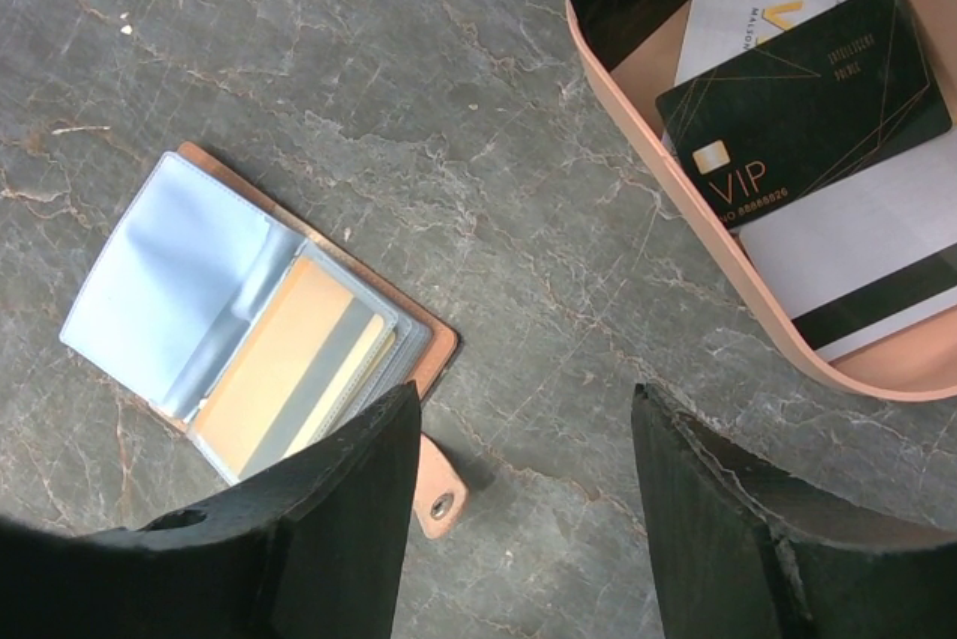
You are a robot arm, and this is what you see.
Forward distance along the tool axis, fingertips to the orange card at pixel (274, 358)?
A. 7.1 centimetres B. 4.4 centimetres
A. 7.1 centimetres
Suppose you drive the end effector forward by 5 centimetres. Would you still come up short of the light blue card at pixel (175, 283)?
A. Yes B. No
A. Yes
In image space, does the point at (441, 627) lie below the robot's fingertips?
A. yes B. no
A. yes
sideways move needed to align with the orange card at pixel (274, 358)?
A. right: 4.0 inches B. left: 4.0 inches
B. left: 4.0 inches
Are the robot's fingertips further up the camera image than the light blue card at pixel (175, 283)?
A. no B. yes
A. no
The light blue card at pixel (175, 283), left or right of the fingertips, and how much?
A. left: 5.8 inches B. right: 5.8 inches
A. left: 5.8 inches
